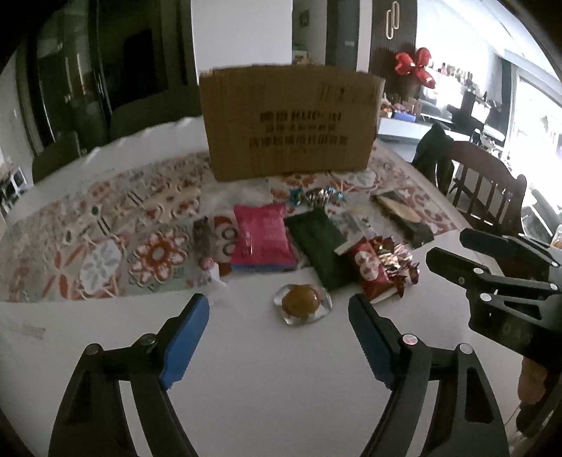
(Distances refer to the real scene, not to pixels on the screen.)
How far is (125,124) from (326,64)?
10.904 feet

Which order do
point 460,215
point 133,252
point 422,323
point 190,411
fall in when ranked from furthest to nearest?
1. point 460,215
2. point 133,252
3. point 422,323
4. point 190,411

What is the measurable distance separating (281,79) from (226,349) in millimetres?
268

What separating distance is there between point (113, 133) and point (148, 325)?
74.8 cm

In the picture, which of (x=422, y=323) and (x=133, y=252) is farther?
(x=133, y=252)

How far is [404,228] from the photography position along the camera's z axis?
223mm

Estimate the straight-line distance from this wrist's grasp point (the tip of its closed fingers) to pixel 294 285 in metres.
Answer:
0.044

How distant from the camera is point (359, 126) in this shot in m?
0.248

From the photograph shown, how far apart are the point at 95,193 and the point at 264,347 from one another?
418 mm

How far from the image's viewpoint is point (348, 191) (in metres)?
0.275

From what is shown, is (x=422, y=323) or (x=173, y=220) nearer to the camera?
(x=422, y=323)

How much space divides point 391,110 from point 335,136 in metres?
2.193

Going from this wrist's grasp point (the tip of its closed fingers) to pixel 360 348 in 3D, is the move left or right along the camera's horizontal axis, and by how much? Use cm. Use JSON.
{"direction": "right", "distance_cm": 6.4}

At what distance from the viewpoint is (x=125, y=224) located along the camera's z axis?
23.9 centimetres

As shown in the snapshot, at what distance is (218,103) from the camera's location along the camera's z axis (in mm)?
203

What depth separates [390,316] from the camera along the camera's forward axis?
160mm

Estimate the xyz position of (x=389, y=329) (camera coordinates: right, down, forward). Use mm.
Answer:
(45, 37, 74)

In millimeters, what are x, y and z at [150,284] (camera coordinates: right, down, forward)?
(-125, 44, 181)

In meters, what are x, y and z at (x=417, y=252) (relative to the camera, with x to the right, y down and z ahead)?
(0.155, 0.015, 0.205)

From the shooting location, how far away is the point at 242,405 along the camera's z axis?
11.7 cm

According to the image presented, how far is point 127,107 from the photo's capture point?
510 mm

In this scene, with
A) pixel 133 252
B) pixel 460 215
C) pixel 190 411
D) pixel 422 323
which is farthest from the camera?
pixel 460 215

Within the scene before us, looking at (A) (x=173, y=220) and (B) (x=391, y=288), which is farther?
(A) (x=173, y=220)

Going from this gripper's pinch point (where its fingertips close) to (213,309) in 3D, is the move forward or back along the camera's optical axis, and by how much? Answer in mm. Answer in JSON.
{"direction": "forward", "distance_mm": 37}

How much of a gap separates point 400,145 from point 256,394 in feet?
9.045

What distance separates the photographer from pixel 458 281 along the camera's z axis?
97 millimetres

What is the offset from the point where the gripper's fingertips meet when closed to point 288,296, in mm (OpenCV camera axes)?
(8, 10, 35)
